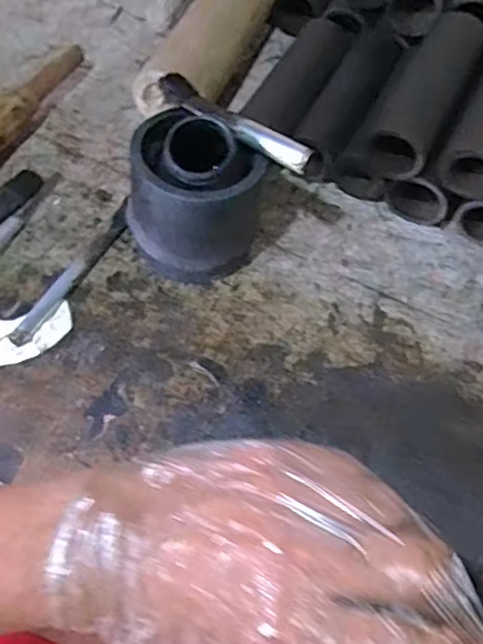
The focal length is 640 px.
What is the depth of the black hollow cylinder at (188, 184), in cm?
50.8
